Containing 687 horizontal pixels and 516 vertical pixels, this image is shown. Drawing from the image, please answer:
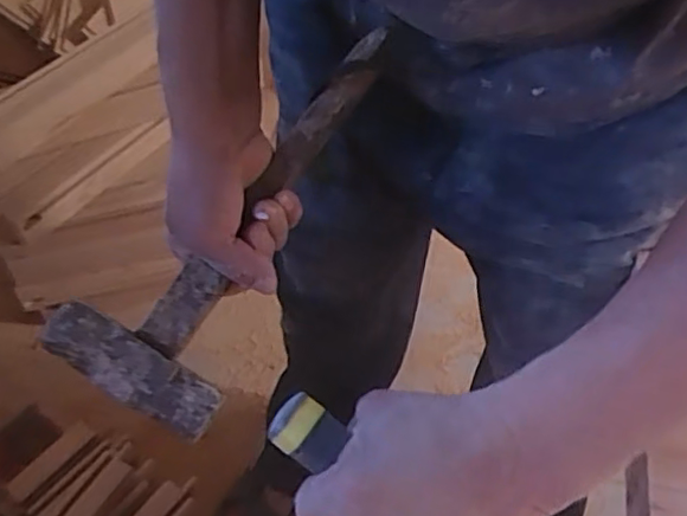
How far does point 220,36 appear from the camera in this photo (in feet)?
1.482

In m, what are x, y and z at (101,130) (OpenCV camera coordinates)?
(-0.374, -0.196, 1.077)

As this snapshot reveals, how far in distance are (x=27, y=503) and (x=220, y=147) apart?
0.700 meters

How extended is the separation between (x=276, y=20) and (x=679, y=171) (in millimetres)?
340

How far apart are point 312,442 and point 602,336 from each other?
0.146m

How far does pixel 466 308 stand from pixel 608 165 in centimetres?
78.4

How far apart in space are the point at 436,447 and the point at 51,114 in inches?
33.99

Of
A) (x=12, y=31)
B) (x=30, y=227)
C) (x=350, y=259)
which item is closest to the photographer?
(x=350, y=259)

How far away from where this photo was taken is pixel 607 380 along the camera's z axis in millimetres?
298

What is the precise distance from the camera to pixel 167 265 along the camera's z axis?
1230 millimetres

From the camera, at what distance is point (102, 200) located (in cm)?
106.7

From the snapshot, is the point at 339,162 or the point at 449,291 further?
the point at 449,291

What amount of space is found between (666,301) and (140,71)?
1009 mm

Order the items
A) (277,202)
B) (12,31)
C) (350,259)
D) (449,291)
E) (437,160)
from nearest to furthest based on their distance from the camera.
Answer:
(277,202)
(437,160)
(350,259)
(449,291)
(12,31)

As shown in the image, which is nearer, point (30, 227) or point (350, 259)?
point (350, 259)

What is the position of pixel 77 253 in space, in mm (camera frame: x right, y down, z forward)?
(-444, -7, 1167)

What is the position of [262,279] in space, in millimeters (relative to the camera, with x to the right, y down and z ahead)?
(-56, 15, 485)

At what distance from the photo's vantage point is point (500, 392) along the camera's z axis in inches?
12.83

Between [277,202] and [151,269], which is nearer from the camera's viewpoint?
[277,202]

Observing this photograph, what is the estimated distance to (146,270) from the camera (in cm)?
121.6

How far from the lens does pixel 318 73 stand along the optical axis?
573 millimetres

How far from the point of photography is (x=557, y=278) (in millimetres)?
585

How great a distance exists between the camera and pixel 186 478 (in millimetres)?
958
